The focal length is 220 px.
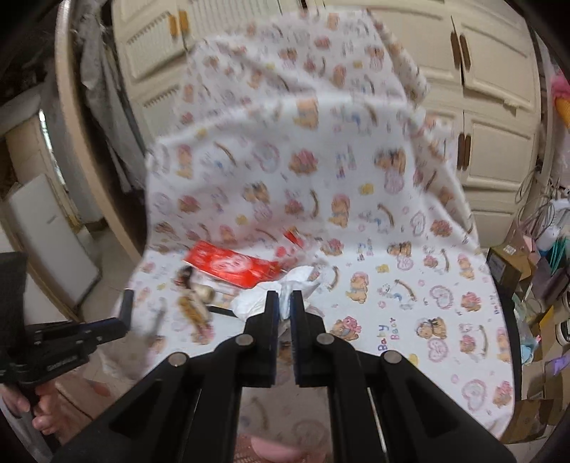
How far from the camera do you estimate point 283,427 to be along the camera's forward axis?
0.464 ft

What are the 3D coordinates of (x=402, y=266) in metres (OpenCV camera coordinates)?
(0.159, 0.034, 0.260)

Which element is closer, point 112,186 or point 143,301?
point 143,301

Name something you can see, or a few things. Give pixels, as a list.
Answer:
- crumpled white tissue (256,301)

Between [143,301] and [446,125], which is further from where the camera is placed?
[143,301]

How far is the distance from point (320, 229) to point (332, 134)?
5.06 inches

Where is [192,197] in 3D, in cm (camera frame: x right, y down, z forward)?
(-12.4, -5.9, 27.4)

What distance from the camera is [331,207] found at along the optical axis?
0.864ft

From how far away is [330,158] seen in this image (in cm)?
22.3

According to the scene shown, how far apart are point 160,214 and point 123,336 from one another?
0.185 m

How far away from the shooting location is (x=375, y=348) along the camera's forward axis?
18.7 cm

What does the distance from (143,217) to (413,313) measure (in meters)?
1.039

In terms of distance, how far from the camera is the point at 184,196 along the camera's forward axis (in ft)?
0.896

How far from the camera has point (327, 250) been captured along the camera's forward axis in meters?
0.308

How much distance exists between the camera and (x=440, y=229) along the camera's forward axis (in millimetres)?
245

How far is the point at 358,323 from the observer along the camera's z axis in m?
0.214

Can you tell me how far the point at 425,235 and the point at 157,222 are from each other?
39.7 cm

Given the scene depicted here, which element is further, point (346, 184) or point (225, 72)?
point (225, 72)
